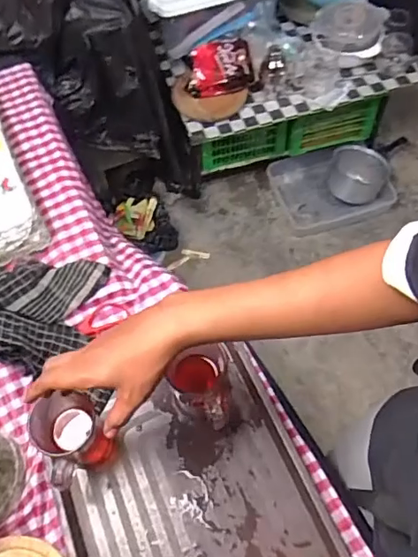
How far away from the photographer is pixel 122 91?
1205 mm

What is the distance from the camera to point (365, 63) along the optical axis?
1.51 meters

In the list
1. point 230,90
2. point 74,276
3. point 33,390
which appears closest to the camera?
point 33,390

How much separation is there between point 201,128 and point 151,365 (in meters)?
1.08

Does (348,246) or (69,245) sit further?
(348,246)

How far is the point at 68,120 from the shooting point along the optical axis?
1.22 m

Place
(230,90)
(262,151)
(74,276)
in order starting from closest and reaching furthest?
(74,276) → (230,90) → (262,151)

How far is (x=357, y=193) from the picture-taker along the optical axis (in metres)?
1.72

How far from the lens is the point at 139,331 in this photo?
45.7 centimetres

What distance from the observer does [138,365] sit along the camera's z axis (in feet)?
1.48

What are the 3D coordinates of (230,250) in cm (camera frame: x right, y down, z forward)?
(7.0, -9.5, 169.0)

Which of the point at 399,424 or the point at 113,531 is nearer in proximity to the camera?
the point at 399,424

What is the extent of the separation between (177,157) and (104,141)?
34.3 cm

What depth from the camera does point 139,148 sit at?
1.33 meters

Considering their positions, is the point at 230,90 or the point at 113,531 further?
the point at 230,90

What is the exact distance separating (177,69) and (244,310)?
1283mm

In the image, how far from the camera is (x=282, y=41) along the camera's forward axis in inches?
61.20

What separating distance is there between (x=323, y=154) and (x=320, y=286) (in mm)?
1513

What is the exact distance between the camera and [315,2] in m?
1.59

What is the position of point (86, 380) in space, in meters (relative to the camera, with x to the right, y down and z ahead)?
(-0.111, 0.092, 0.459)

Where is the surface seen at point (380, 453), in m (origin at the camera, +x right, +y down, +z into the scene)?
(0.172, 0.175, 0.527)

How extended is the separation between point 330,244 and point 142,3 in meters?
0.97

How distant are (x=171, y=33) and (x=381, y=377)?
1.17 metres
